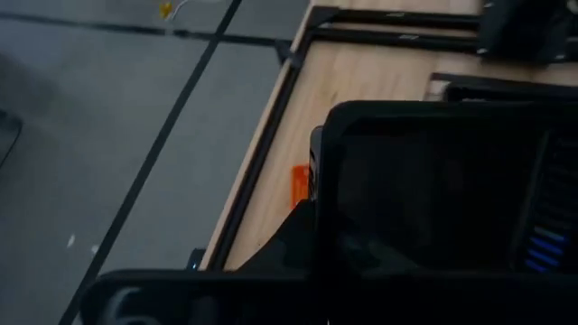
### Not the pixel distance, the real one: how far is pixel x=18, y=61 from pixel x=70, y=60 in metres? Number only.
0.56

### the depth at pixel x=18, y=61 in metres? Number only.
2.39

### Depth estimate for pixel x=256, y=216, please. [metres] Number only.
0.47

### the depth at pixel x=79, y=75 in metres? Number only.
2.14

### What depth does the camera see pixel x=70, y=105 at in metres? Number only.
2.03

### Pixel x=70, y=60 closer than pixel x=249, y=94?
No.

### Pixel x=249, y=94 from pixel x=256, y=216, distance in metres? Number only.
1.33

